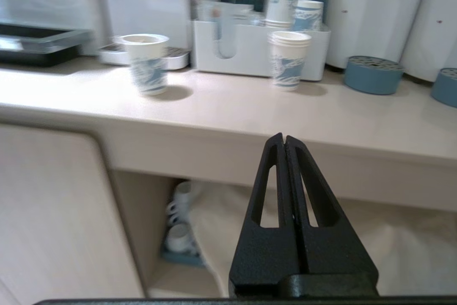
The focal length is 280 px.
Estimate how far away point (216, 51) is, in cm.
57.7
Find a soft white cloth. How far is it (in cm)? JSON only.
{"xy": [411, 237], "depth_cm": 63.6}
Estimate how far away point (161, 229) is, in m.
0.740
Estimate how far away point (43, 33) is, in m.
0.588
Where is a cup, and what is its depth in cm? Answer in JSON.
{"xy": [289, 42], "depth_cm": 49.0}
